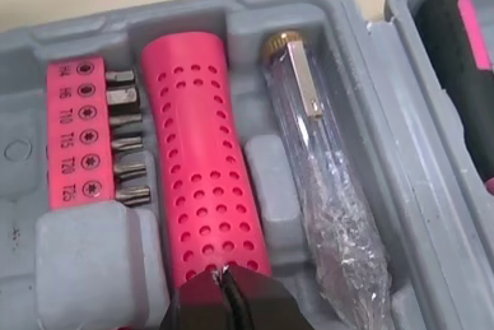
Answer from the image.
Tell me the distance from the viewpoint to the pink dotted handle at (214, 227). [centimeters] Leave out the unit.
Answer:
11
Before I do anything, I need to know how wide the pink dotted handle at (214, 227) is. [centimeters] Leave out the unit.
Answer:
2
